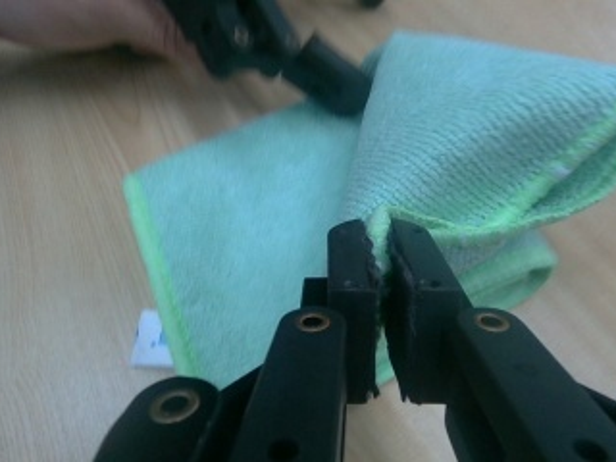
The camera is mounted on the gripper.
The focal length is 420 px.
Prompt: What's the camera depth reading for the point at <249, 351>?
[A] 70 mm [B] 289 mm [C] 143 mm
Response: C

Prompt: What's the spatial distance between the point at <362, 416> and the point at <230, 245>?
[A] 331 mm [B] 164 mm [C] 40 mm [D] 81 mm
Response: D

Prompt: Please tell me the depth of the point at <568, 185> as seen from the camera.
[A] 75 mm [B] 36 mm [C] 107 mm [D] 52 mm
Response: C

